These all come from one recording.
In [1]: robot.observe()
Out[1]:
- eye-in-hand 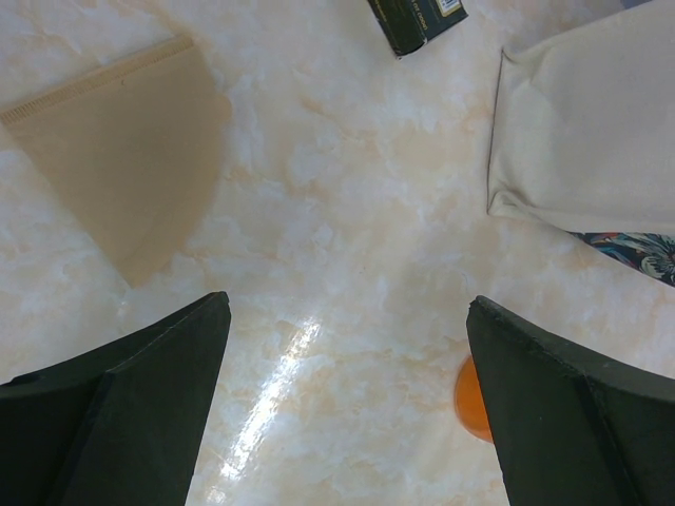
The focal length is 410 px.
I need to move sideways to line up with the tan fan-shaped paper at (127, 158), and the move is 131 millimetres to the left.
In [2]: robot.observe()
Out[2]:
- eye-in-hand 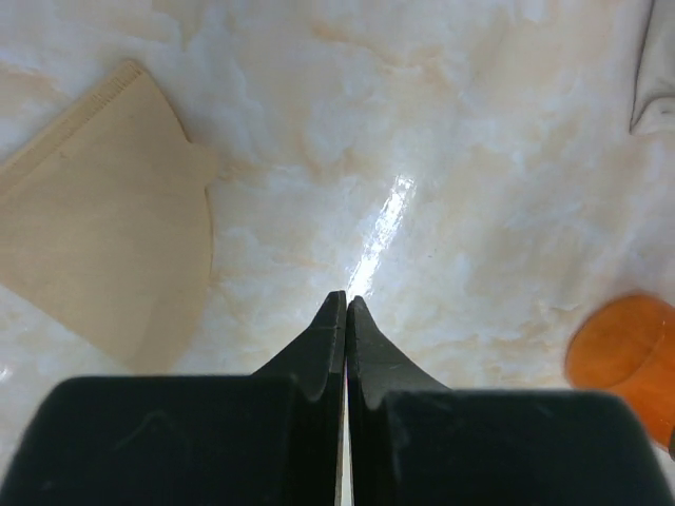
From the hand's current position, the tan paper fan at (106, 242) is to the left.
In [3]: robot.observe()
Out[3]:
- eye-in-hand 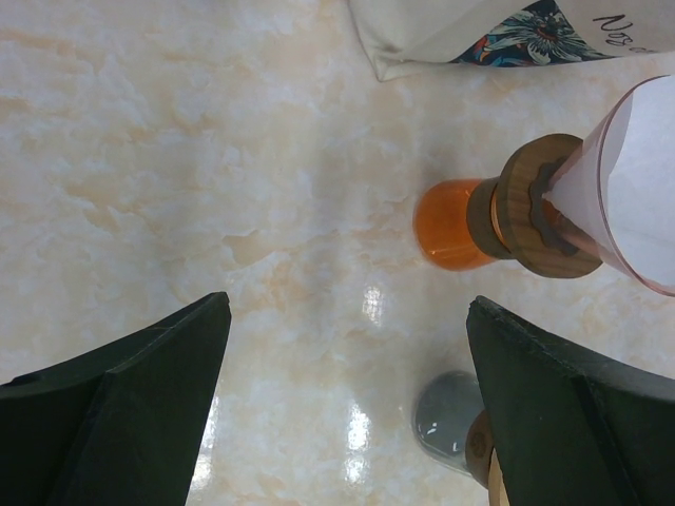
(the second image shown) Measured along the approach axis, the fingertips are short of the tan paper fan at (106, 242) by 45 millimetres.
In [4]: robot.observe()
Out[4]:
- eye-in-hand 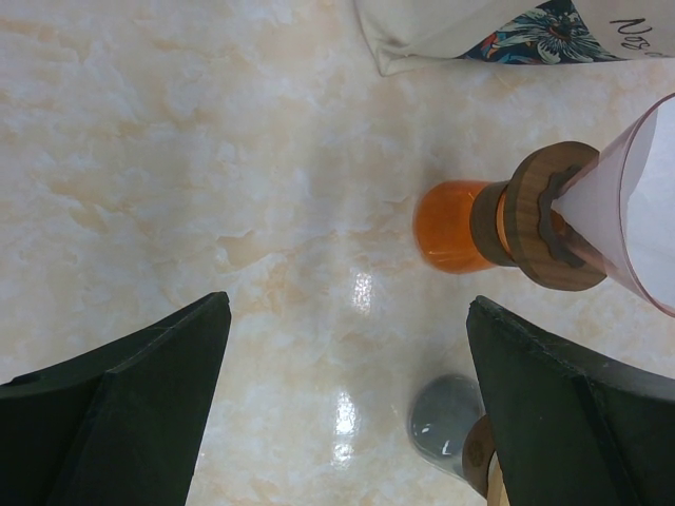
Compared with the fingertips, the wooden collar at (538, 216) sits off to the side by 122 millimetres to the right.
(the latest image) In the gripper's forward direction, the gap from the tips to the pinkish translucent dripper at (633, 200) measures 56 millimetres.
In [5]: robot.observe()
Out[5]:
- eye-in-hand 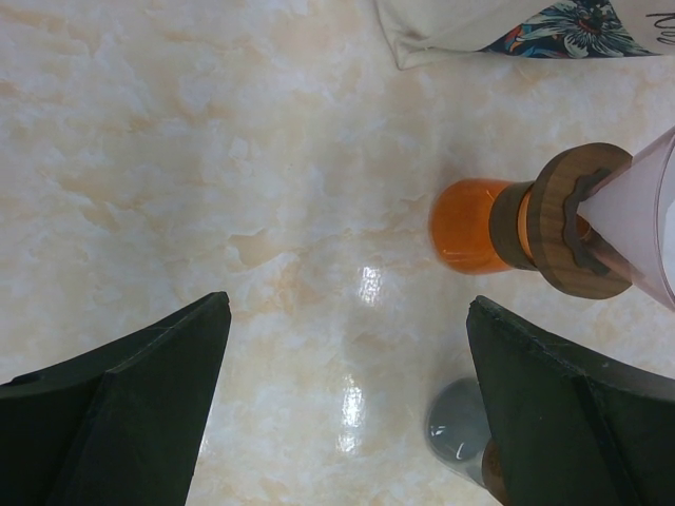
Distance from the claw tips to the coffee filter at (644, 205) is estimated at 142 millimetres.
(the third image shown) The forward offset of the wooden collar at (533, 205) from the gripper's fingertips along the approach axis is 116 millimetres.
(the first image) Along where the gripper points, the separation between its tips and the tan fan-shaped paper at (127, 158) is 119 millimetres.
